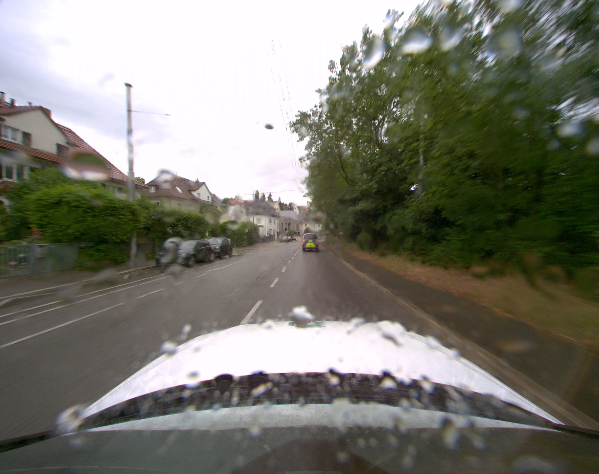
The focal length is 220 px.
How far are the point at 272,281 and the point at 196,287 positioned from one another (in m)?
2.47

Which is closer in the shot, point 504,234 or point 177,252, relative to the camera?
point 504,234

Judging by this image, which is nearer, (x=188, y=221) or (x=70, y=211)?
(x=70, y=211)

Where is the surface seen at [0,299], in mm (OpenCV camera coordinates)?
(-8116, 1675, 6004)

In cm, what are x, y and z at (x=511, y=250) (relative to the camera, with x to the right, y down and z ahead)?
(541, 38, 582)

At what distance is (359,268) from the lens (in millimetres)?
10105

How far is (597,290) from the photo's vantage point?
395cm

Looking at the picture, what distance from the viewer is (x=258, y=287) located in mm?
7057

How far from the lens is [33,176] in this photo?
13.3m

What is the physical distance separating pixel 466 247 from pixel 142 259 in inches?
651

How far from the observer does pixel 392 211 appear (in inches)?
512

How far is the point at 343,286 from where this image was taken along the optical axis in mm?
6909

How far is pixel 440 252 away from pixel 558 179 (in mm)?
4617

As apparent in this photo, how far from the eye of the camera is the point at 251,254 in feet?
66.1

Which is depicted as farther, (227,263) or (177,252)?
(227,263)

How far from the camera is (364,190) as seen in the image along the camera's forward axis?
12.3 metres

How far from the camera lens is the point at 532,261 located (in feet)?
17.5

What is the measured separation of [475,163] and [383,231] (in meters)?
10.8

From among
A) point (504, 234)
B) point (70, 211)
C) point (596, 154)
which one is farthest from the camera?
point (70, 211)

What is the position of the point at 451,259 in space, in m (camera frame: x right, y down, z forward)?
(5.63, 0.88, 8.53)

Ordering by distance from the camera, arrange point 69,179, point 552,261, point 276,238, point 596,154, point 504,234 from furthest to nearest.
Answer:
point 276,238 → point 69,179 → point 504,234 → point 552,261 → point 596,154

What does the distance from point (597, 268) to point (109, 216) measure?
16.3 meters

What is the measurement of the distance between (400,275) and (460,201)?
3133mm
